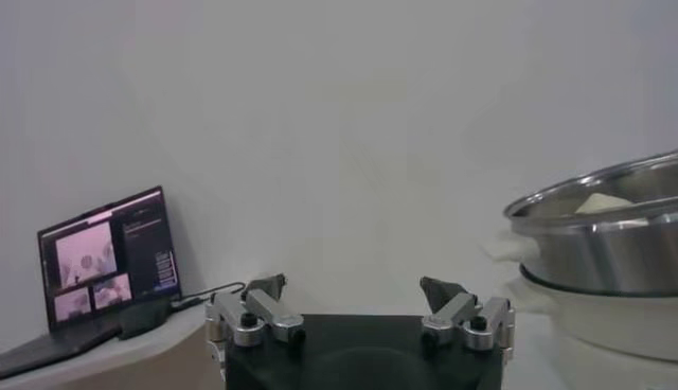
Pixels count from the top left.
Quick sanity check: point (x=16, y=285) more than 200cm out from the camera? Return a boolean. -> False
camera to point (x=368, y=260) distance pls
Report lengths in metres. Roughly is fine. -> Around 0.72m
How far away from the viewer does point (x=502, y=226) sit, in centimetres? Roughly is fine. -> Around 67cm
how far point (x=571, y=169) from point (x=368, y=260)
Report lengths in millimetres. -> Around 422mm
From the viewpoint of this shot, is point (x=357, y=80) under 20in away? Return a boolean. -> False
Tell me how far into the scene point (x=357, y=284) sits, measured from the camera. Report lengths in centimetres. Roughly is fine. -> Around 73cm
